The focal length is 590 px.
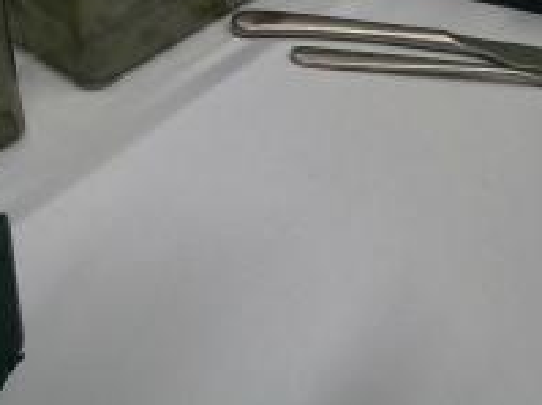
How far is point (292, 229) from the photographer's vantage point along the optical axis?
0.206 meters

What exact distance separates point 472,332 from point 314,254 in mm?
56

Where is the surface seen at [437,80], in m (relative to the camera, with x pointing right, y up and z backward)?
(0.079, 0.059, -0.284)

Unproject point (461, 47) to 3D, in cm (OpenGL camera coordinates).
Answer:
(9.4, 7.7, -29.5)

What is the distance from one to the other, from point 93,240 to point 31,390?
0.172 feet

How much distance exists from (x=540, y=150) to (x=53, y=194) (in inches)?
7.89

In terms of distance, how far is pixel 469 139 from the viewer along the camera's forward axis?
0.256 meters

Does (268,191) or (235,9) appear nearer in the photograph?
(268,191)

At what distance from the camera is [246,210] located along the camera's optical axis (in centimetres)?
20.9

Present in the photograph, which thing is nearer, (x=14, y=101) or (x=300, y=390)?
(x=300, y=390)

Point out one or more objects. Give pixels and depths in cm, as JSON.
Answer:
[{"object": "tabletop", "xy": [330, 278], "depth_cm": 19.4}]

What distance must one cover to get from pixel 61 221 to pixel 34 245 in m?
0.013

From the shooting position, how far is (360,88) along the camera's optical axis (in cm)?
27.0

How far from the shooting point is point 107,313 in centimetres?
17.3

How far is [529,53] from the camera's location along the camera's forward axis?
30.0 cm

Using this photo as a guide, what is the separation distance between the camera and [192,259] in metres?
0.191

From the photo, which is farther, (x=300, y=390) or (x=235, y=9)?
(x=235, y=9)

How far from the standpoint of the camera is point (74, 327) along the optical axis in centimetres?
16.8
